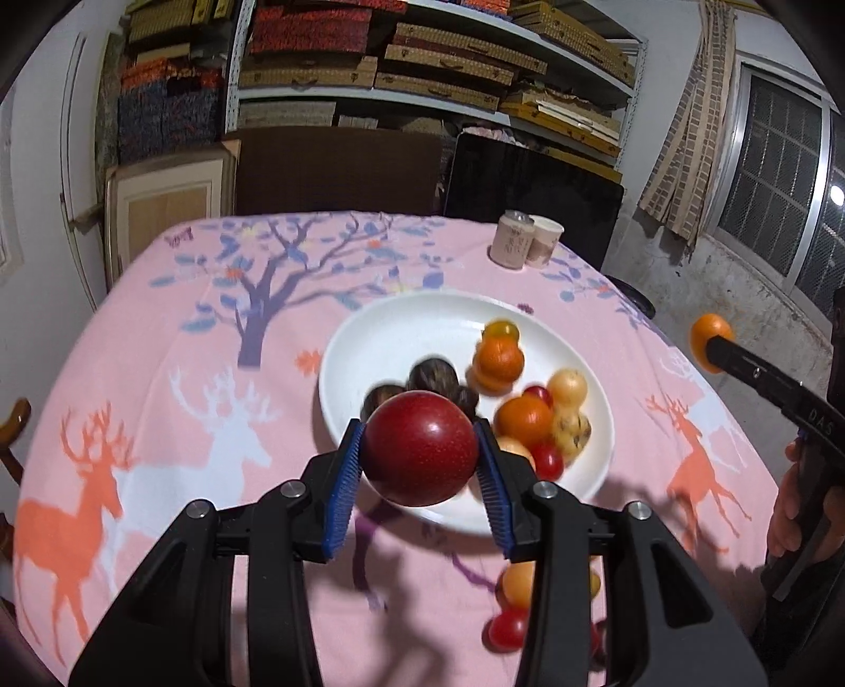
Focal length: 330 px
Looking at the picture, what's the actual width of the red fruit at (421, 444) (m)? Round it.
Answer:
0.04 m.
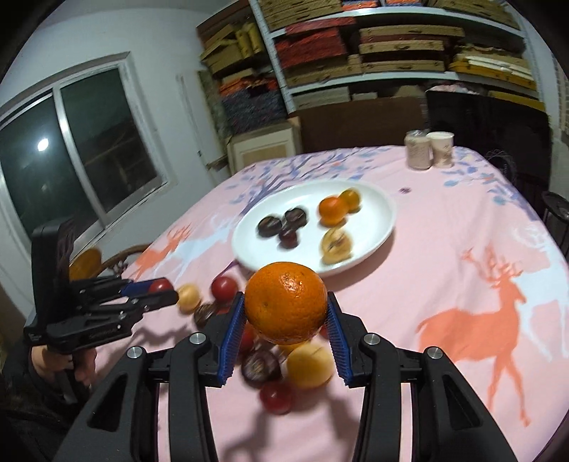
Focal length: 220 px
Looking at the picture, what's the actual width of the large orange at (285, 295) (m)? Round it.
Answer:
0.04 m.
